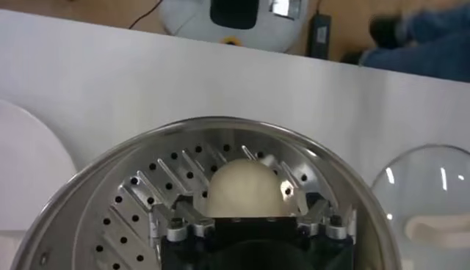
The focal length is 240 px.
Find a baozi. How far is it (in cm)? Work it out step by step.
Pixel: (244, 188)
Endpoints: (208, 188), (280, 188)
Apparent span = 280 - 208 = 72 px
Actual span ≈ 7.0 cm
Distance = focal length × actual span / apparent span = 240 × 7.0 / 72 = 23.3 cm
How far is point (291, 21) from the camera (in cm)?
89.7
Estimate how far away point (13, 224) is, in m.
0.352
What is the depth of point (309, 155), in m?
0.242
